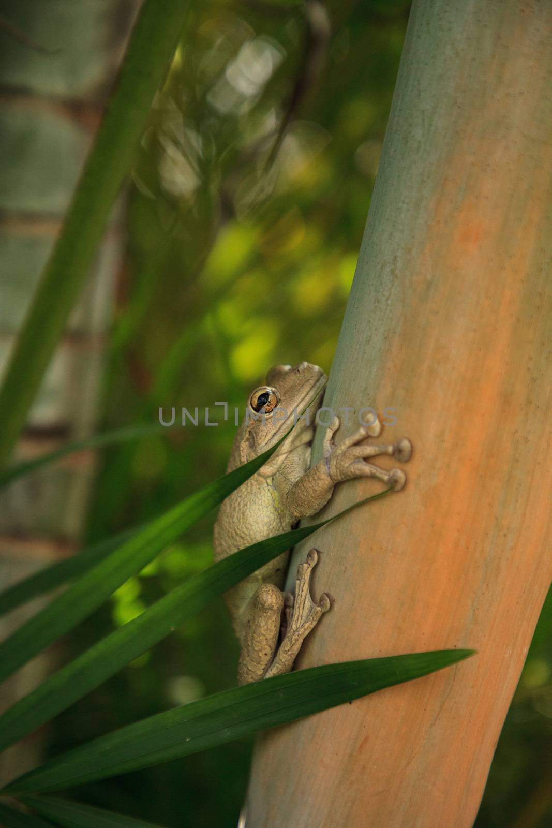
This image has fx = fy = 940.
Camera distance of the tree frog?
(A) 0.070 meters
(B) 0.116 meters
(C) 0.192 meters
(C) 0.192 meters
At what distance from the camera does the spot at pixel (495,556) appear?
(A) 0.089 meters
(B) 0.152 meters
(B) 0.152 meters
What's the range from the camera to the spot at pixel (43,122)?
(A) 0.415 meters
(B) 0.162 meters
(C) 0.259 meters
(C) 0.259 meters
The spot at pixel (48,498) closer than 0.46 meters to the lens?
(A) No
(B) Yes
(B) Yes
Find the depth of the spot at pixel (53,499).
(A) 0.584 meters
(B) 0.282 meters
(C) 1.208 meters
(B) 0.282 meters
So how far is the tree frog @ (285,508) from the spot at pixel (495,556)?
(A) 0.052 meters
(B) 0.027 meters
(A) 0.052 meters
